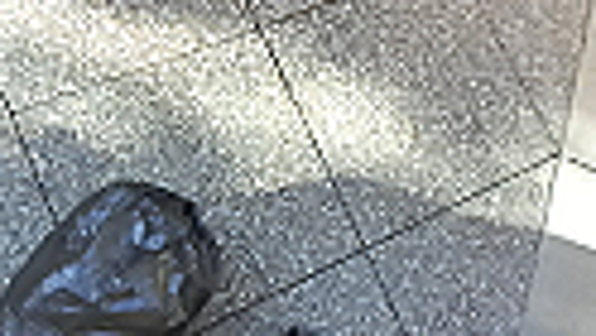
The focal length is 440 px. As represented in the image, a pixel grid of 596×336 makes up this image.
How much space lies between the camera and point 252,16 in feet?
3.323

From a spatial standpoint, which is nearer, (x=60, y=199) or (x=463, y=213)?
(x=60, y=199)

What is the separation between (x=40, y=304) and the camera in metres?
0.587

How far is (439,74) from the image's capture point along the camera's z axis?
1.097 meters

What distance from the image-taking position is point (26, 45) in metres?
0.872

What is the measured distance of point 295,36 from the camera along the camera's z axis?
102.6cm

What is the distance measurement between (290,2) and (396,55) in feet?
0.924

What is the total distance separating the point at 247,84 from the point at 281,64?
9.2 cm

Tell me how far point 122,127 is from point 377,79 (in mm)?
586

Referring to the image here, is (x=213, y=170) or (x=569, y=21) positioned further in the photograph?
(x=569, y=21)

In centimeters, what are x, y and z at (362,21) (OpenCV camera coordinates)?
(15.4, -35.2, 107.9)

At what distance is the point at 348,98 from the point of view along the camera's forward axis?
3.353 ft

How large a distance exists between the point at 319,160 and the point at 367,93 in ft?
0.671

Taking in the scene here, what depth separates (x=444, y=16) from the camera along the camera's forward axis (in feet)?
3.737

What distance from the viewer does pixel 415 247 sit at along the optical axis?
0.982 metres

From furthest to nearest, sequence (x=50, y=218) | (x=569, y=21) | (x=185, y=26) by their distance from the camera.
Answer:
1. (x=569, y=21)
2. (x=185, y=26)
3. (x=50, y=218)

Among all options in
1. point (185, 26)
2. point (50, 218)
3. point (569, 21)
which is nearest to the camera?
point (50, 218)

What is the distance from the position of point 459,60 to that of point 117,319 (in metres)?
0.965

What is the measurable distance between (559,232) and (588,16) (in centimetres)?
61.3

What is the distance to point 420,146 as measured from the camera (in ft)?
3.409

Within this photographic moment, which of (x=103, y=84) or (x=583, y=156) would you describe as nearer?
(x=103, y=84)

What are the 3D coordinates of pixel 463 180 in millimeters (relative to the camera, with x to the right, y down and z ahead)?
(385, 29, 1048)

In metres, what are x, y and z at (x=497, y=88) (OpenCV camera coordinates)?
(0.492, -0.196, 1.127)
